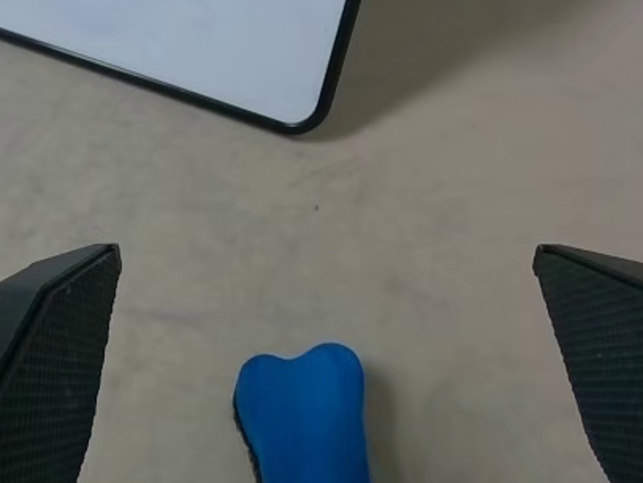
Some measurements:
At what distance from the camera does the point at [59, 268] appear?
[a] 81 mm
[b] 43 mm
a

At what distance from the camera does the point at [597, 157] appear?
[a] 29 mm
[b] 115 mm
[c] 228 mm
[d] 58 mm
c

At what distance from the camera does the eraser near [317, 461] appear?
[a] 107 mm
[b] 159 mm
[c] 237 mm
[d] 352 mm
b

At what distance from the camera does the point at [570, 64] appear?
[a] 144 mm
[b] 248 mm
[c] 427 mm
b

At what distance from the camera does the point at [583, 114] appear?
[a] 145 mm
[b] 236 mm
b

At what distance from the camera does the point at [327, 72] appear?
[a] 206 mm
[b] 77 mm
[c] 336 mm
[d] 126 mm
a

